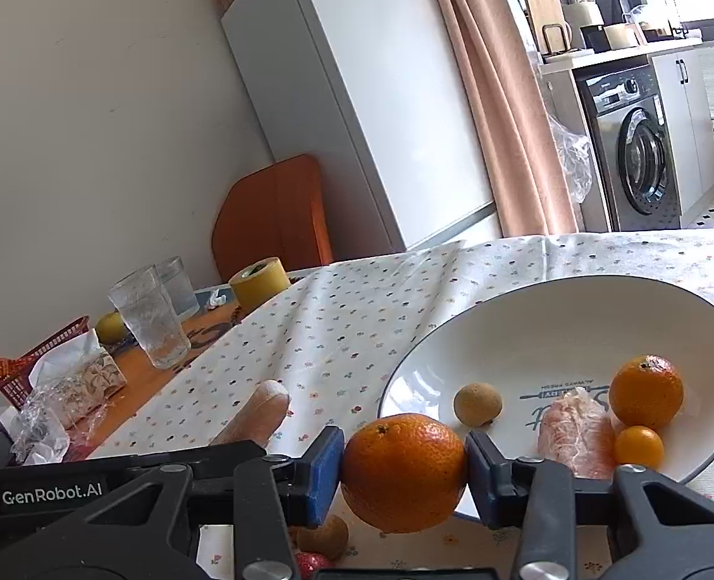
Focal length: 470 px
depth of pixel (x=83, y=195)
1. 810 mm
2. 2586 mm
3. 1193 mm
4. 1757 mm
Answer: 3. 1193 mm
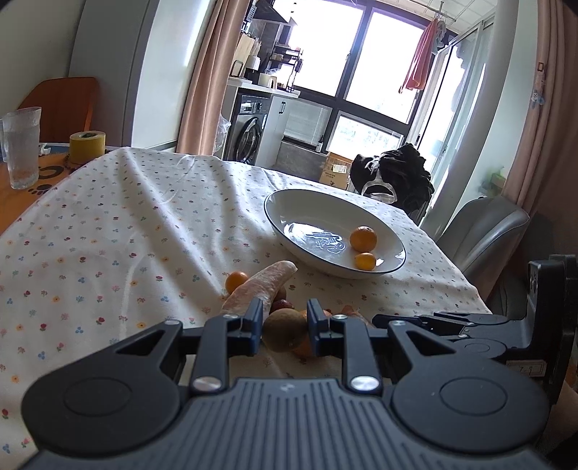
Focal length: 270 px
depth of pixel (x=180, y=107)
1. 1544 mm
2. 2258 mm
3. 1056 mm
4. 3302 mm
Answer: 3. 1056 mm
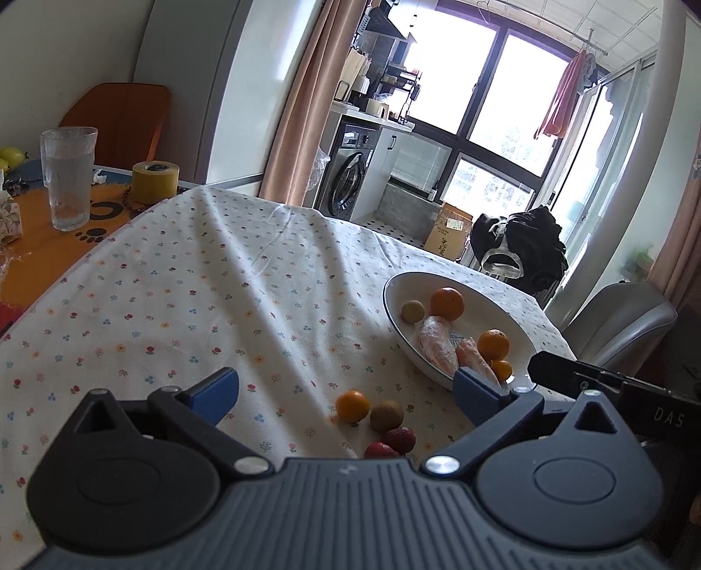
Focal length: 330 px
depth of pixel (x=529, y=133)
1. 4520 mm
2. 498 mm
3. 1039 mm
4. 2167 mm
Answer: 4. 2167 mm
